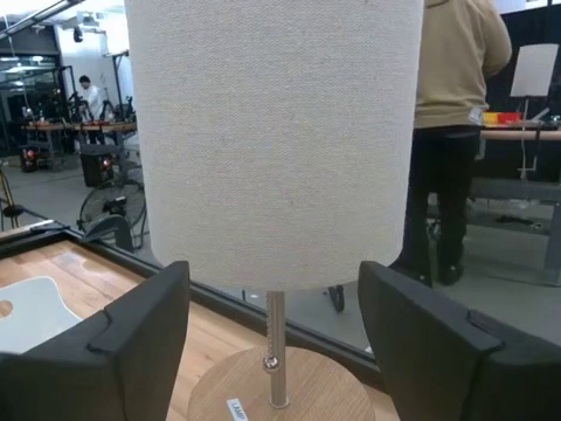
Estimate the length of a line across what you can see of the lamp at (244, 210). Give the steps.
Real span ≈ 13.4 cm
Edge pixels: (149, 210), (403, 210)
Apparent span = 403 - 149 = 254 px
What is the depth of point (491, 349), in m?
0.06
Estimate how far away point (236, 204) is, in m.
0.19
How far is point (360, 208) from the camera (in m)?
0.19
